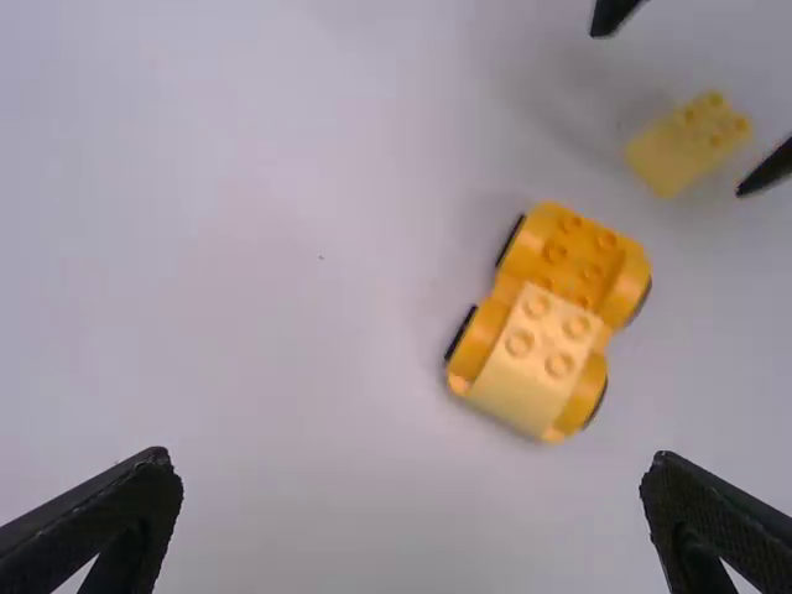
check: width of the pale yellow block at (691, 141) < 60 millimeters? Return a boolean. True
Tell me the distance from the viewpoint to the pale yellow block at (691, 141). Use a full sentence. The pale yellow block at (691, 141) sits 21.7 centimeters from the camera.
